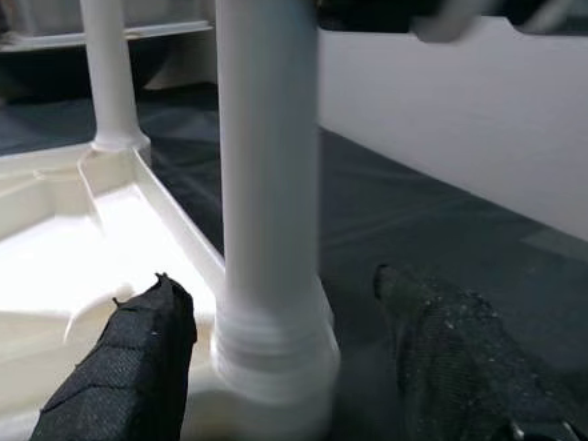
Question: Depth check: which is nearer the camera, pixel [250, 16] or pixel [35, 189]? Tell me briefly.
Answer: Going with pixel [250, 16].

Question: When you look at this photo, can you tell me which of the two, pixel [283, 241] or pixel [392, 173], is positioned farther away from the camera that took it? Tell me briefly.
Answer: Pixel [392, 173], I'd say.

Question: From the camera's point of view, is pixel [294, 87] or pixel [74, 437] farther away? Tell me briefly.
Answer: Pixel [294, 87] is the more distant one.

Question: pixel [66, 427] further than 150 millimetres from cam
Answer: no

